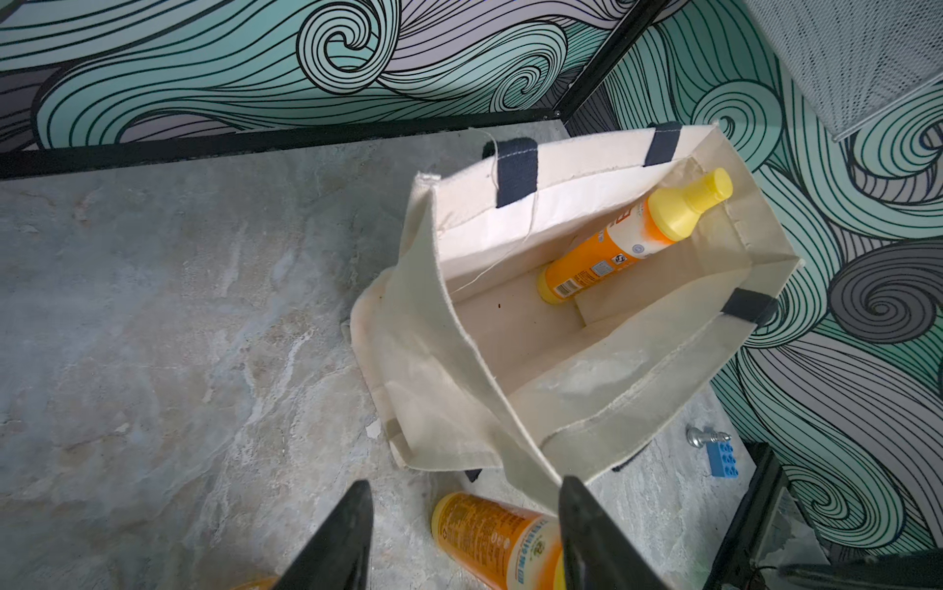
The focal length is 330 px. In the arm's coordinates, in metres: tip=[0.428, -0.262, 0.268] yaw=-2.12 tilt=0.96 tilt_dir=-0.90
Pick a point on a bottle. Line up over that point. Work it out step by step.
Bottle: pixel (659, 220)
Going straight down, the gripper lands at: (347, 465)
Error right in the image ≈ 0.239 m
Error up in the image ≈ 0.201 m
Image right, in the arm's axes = (cos(yaw), sin(yaw)) = (cos(-2.12), sin(-2.12)) = (-0.522, -0.853)
Image up, in the arm's axes = (-sin(yaw), cos(yaw)) = (0.853, -0.522)
Move = error right × image right + error up × image up = 0.239 × (-0.522, -0.853) + 0.201 × (0.853, -0.522) = (0.047, -0.309) m
New position = tip + move = (0.428, -0.262) + (0.047, -0.309) = (0.475, -0.571) m
Length of the move = √(0.047² + (-0.309)²) = 0.313 m
Lined up before the move (within 0.02 m)? 0.313 ≥ 0.02, so no
